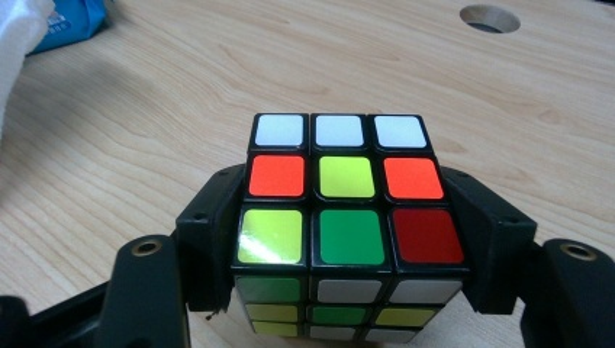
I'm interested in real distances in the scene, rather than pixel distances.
est. distance the spot at pixel (415, 322) to the spot at pixel (464, 228) = 0.032 metres
the puzzle cube located at (337, 189) distance from viewpoint = 0.084 metres
